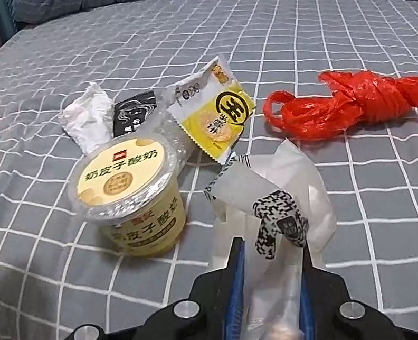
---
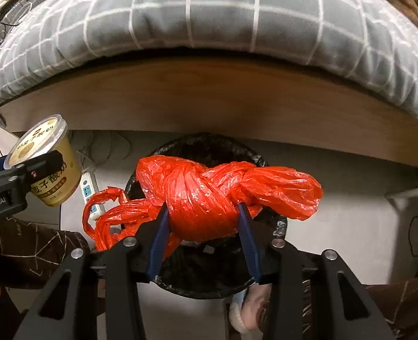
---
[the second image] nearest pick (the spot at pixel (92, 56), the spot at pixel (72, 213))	The spot at pixel (92, 56)
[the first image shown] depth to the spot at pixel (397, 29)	524mm
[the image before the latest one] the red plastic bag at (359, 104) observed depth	294mm
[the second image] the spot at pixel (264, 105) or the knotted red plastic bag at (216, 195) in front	The knotted red plastic bag at (216, 195)
